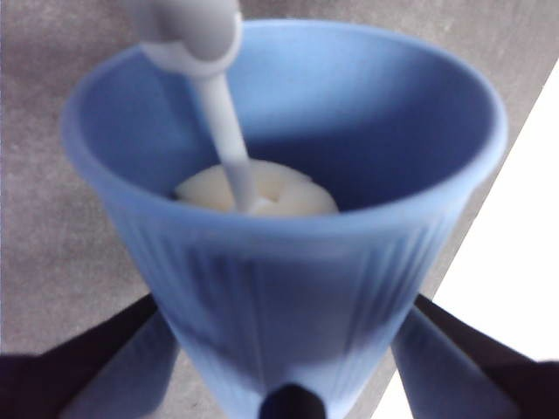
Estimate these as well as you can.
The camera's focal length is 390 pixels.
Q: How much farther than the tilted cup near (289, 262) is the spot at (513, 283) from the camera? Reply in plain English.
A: The extra depth of the spot at (513, 283) over the tilted cup near (289, 262) is 0.573 meters.
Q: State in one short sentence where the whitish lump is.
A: The whitish lump is inside the blue cup.
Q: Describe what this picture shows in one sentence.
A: A blue cup is seen from above between dark gripper fingers, with a pale rod-like object reaching down into it and a grey surface behind.
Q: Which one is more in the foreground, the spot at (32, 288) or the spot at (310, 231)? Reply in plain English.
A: The spot at (32, 288) and the spot at (310, 231) differ in depth, and the closer of them is the spot at (310, 231).
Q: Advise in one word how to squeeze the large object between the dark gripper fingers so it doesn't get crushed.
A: Gently
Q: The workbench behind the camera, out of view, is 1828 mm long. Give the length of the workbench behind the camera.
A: 1828 mm
